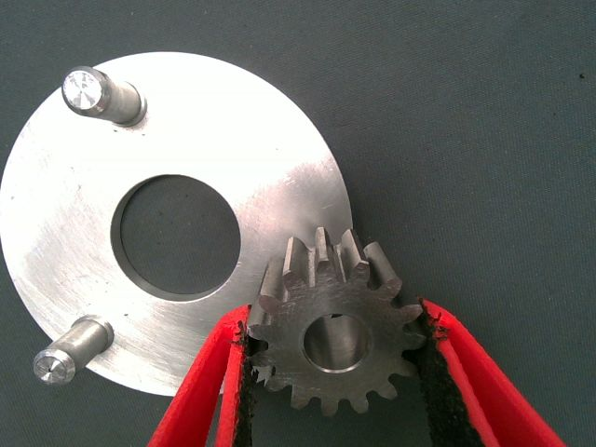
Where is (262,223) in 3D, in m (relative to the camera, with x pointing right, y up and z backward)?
(-0.014, 0.003, -0.135)

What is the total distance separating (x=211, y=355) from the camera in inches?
3.02

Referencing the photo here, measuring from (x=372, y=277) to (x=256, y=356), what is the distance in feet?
0.11

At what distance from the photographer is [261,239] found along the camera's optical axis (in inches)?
5.35

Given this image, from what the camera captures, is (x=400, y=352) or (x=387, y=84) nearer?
(x=400, y=352)

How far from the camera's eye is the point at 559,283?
0.15 meters

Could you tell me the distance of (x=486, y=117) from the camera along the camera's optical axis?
0.14m

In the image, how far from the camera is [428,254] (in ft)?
0.47

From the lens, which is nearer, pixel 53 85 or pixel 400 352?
pixel 400 352

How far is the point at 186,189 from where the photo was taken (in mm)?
138

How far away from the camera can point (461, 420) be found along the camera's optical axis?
65 mm

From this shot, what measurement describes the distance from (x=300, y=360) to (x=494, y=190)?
0.349 feet

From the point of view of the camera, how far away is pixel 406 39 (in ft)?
0.43

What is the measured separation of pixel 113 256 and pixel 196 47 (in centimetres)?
8.4

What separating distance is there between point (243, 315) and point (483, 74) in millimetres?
123

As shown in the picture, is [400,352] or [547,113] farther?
[547,113]

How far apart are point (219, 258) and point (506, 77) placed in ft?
0.42

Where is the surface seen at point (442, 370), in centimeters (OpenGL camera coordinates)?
(2.9, -2.9, -7.4)

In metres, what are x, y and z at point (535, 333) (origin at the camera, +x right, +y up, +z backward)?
(0.101, -0.044, -0.152)

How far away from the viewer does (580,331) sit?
15.2 centimetres

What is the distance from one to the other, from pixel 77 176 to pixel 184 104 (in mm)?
48
